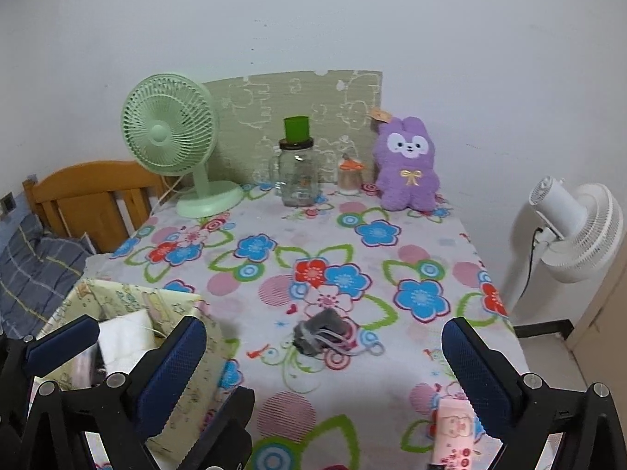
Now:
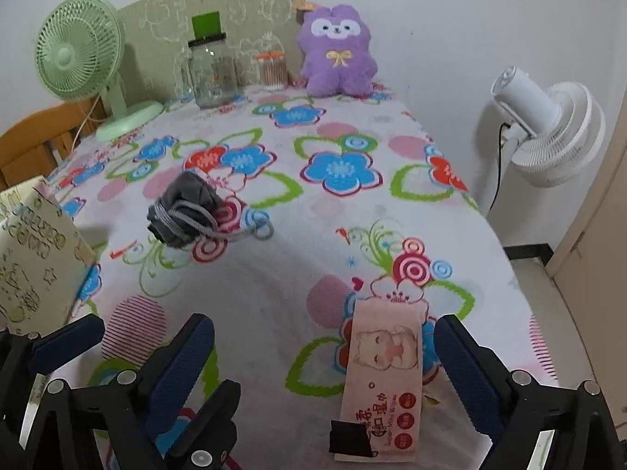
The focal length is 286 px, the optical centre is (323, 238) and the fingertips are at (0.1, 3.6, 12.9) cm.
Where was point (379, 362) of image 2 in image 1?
[452, 433]
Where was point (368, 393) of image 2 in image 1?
[446, 449]
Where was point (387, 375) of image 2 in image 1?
[457, 440]
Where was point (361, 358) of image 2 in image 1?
[443, 431]
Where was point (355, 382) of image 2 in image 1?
[439, 444]
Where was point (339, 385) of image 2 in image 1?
[429, 445]
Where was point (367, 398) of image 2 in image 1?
[446, 452]
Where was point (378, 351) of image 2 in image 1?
[451, 427]
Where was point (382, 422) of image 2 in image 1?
[453, 463]
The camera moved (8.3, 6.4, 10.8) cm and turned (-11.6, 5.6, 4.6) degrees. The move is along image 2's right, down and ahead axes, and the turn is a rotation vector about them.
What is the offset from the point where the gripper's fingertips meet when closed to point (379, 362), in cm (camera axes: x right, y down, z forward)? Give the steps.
Same point in image 1: (452, 433)
Lens distortion: too large to triangulate
Depth: about 13.6 cm
Right of the camera: about 2.9 cm
Down from the camera: about 6.4 cm
From the fingertips = (right, down, depth) - fingertips = (2.9, 6.4, 13.6) - (0.1, 3.6, 12.9) = (2.8, 2.8, 0.7) cm
If I closed now, would that point be between the fingertips? no
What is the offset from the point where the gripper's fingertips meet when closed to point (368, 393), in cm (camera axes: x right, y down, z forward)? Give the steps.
Same point in image 1: (446, 449)
Lens distortion: too large to triangulate
Depth: about 12.5 cm
Right of the camera: about 2.2 cm
Down from the camera: about 7.7 cm
From the fingertips = (right, down, depth) - fingertips = (2.2, 7.7, 12.5) - (0.1, 3.6, 12.9) = (2.1, 4.1, -0.4) cm
If I closed now, would that point be between the fingertips? no
